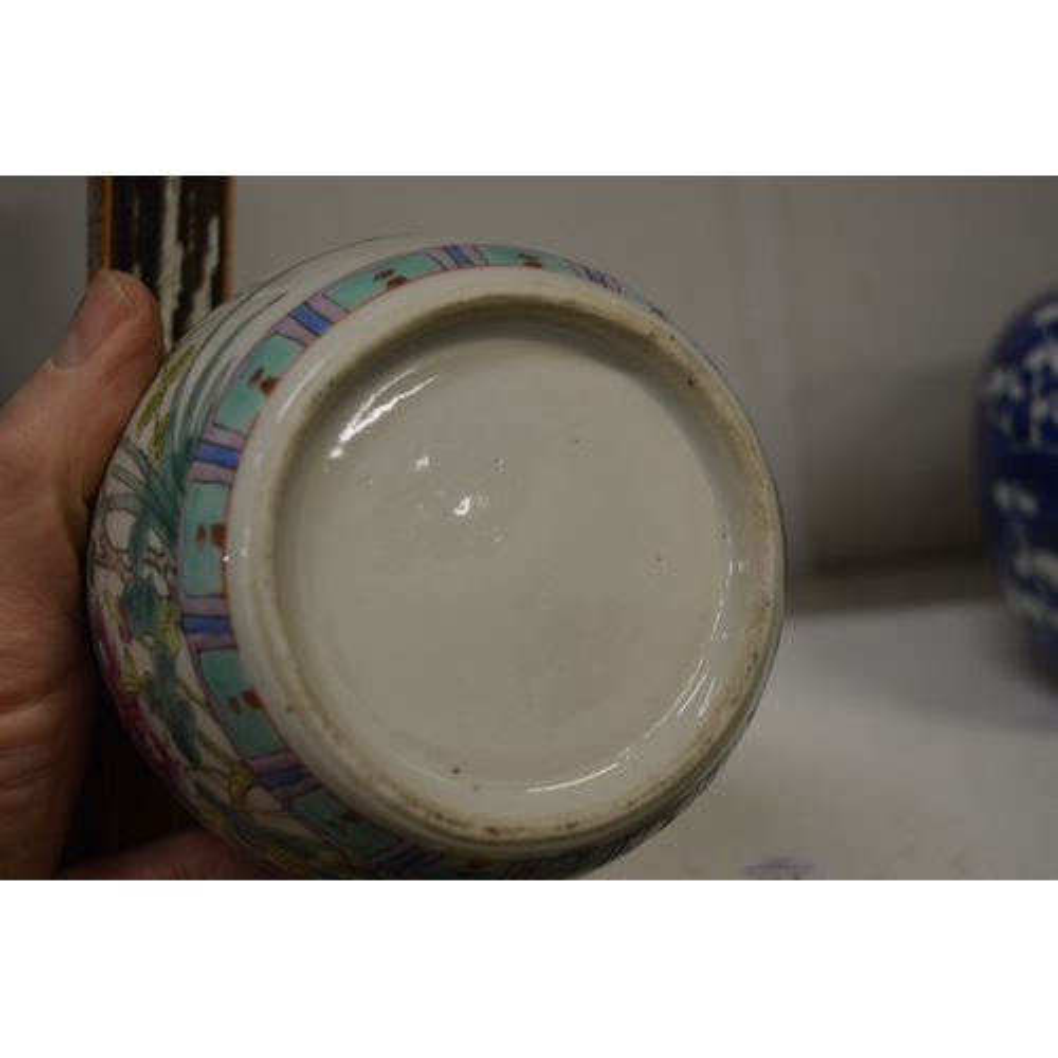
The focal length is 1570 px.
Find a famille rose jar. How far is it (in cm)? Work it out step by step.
Position in the image: (439, 568)
Endpoints: (89, 574), (781, 555)
Apparent span = √((781 - 89)² + (574 - 555)²) = 692 px
Physical span ≈ 12.0 cm
Depth = focal length · physical span / apparent span = 1570 · 12.0 / 692 = 27.2 cm
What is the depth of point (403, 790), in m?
0.26
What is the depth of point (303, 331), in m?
0.27
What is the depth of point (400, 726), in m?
0.27
